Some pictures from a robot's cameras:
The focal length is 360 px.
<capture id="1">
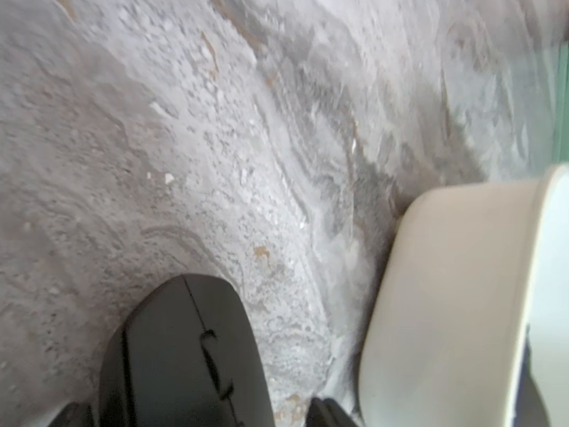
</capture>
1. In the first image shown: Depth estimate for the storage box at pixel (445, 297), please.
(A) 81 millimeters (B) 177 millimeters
(B) 177 millimeters
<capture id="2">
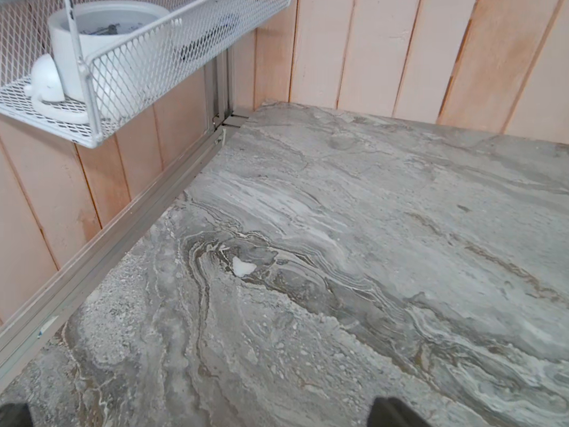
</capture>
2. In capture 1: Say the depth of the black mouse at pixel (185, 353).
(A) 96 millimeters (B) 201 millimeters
(A) 96 millimeters
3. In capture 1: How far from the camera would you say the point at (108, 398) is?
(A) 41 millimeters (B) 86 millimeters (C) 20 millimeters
(B) 86 millimeters
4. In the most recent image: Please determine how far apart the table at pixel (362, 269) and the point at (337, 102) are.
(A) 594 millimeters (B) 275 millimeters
(B) 275 millimeters
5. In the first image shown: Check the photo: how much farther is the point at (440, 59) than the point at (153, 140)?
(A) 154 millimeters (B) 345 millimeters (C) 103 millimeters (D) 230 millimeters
(A) 154 millimeters
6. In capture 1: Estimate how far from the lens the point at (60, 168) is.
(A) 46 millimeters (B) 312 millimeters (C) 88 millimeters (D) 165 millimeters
(C) 88 millimeters
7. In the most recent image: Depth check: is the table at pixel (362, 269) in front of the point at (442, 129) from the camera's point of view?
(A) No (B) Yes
(B) Yes
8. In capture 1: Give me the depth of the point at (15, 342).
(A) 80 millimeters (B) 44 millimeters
(A) 80 millimeters
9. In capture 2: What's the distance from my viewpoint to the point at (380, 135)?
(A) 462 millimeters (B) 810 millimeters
(A) 462 millimeters
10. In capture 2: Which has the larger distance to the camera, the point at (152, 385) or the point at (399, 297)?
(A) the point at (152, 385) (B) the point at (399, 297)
(B) the point at (399, 297)
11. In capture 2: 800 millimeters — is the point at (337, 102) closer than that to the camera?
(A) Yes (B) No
(A) Yes
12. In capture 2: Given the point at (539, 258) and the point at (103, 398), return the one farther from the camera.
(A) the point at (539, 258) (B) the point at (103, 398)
(A) the point at (539, 258)
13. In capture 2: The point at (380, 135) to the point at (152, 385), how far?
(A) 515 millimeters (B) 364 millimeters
(B) 364 millimeters
